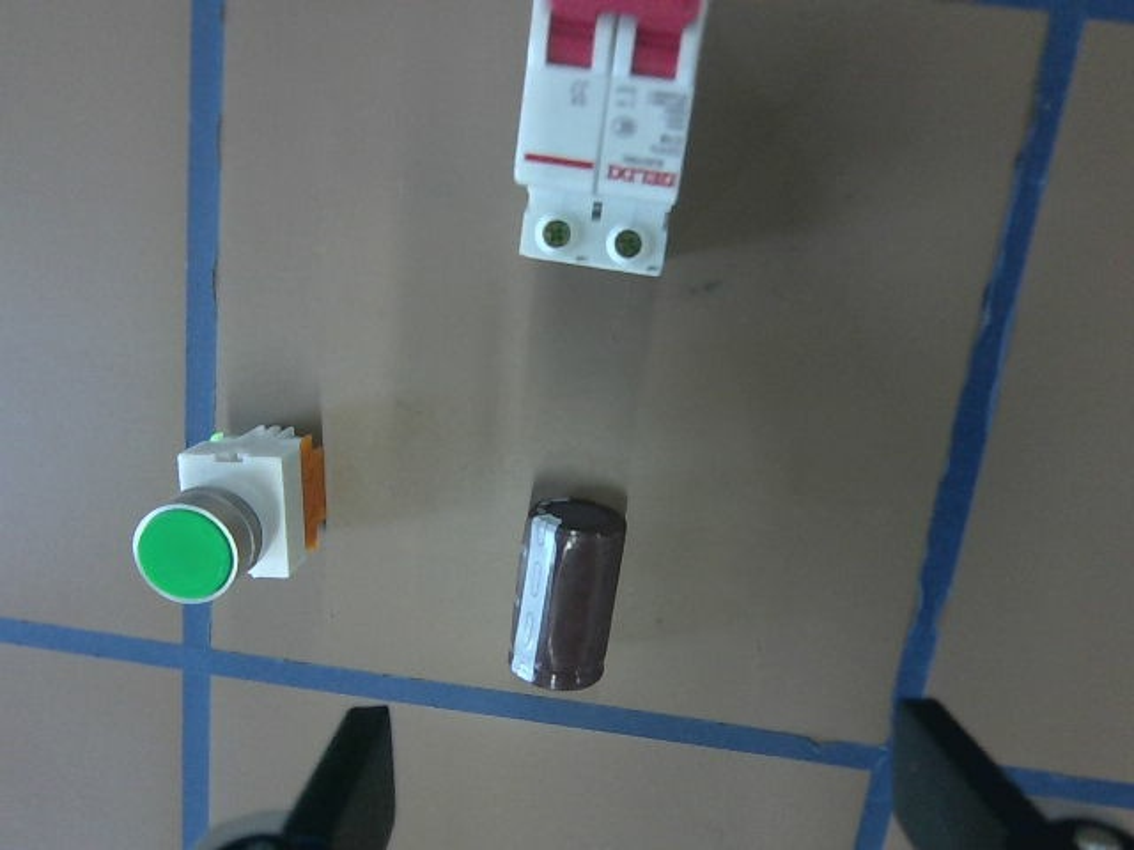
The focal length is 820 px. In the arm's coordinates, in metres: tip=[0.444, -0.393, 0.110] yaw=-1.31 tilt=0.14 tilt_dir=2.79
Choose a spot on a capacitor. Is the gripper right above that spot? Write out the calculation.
Capacitor: pixel (573, 535)
Spot straight below the gripper: (636, 533)
Offset right in the image ≈ -0.019 m
Offset up in the image ≈ 0.008 m
Image right, in the arm's axes = (cos(yaw), sin(yaw)) = (cos(-1.31), sin(-1.31)) = (0.258, -0.966)
Image up, in the arm's axes = (-sin(yaw), cos(yaw)) = (0.966, 0.258)
Move = offset right × image right + offset up × image up = -0.019 × (0.258, -0.966) + 0.008 × (0.966, 0.258) = (0.003, 0.020) m
Target = tip + move = (0.444, -0.393) + (0.003, 0.020) = (0.447, -0.373) m
Distance to move = √(0.003² + 0.020²) = 0.02022 m
Lined up (within 0.02 m)? 0.02022 ≥ 0.02, so no
